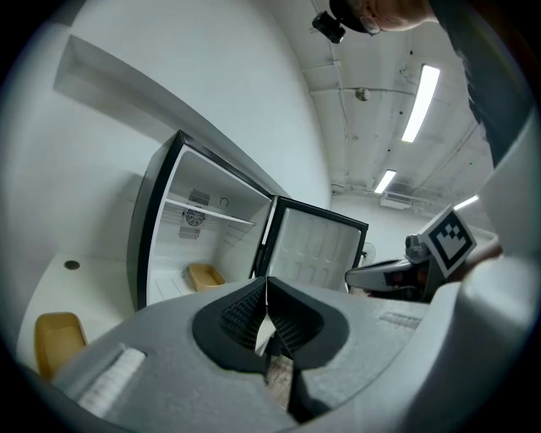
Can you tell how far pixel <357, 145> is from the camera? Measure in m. 2.193m
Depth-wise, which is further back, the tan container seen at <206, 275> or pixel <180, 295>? the tan container seen at <206, 275>
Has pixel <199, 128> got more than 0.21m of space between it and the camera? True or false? true
